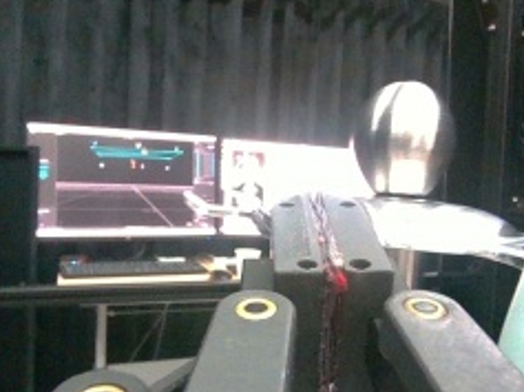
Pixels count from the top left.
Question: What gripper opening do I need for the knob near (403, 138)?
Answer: 0.029 m

